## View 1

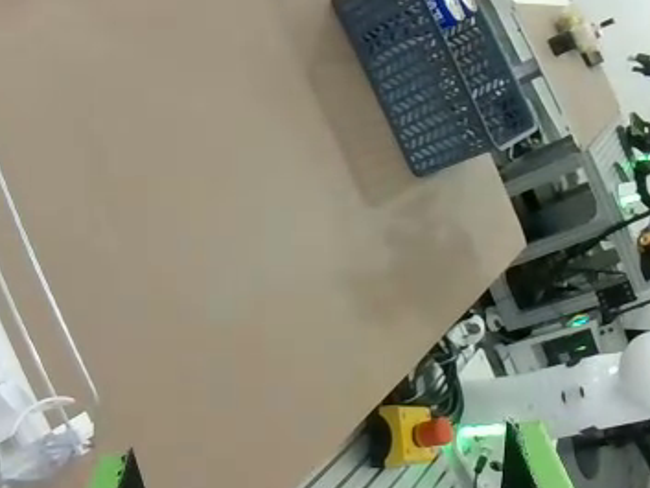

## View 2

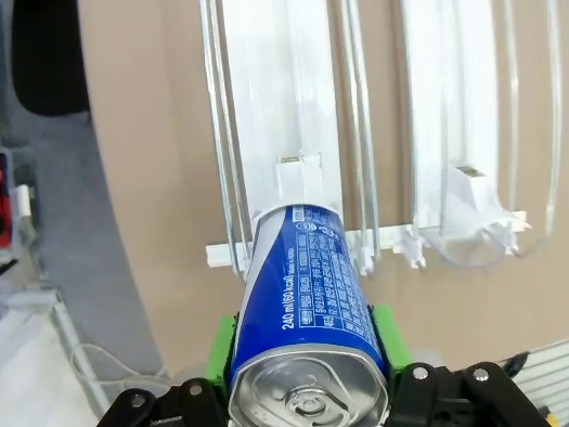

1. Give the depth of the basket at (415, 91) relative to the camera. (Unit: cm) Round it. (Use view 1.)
84 cm
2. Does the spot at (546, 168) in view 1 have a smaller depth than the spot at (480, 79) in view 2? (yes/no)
no
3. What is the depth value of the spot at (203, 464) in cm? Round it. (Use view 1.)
49 cm
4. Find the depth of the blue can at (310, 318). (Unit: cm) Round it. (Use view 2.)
11 cm
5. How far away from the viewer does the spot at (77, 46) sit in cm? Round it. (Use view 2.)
69 cm
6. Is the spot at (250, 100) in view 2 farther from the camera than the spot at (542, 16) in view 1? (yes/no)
no
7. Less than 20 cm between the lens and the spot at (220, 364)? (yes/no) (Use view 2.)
yes
